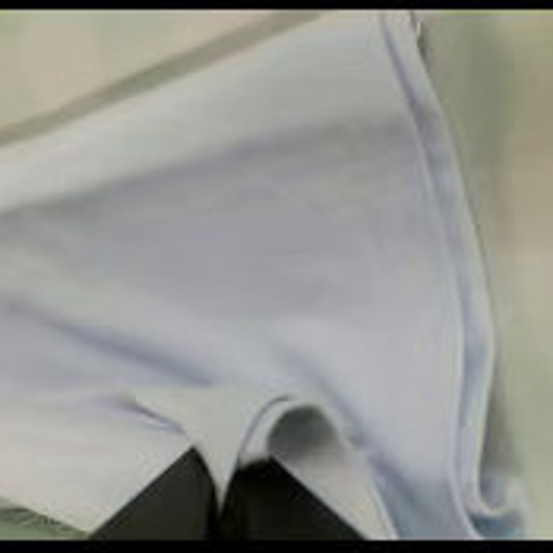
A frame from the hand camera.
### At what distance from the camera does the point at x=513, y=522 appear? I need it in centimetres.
Maybe 22.3 centimetres.

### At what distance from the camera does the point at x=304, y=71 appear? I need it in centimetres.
Maybe 22.8 centimetres.

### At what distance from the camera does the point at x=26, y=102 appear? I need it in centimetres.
Maybe 30.3 centimetres.

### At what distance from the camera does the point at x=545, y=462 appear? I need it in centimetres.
Maybe 21.3 centimetres.

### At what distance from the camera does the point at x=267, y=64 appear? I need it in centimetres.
Maybe 23.3 centimetres.

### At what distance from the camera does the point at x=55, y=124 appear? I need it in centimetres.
Maybe 29.7 centimetres.

